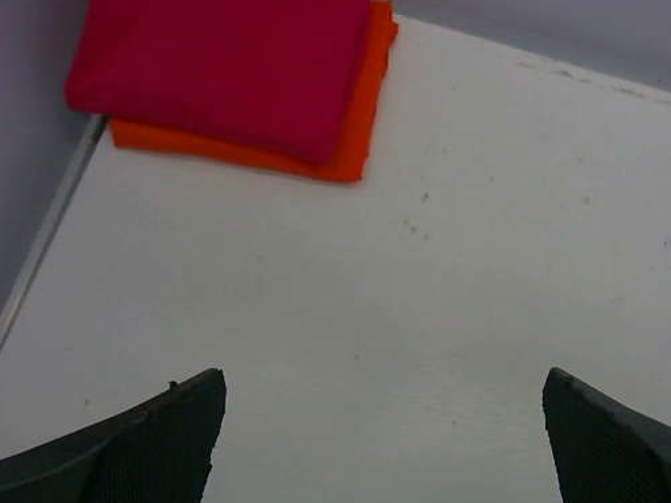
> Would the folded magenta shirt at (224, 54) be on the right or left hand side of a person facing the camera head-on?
right
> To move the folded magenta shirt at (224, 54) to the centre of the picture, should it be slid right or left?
right
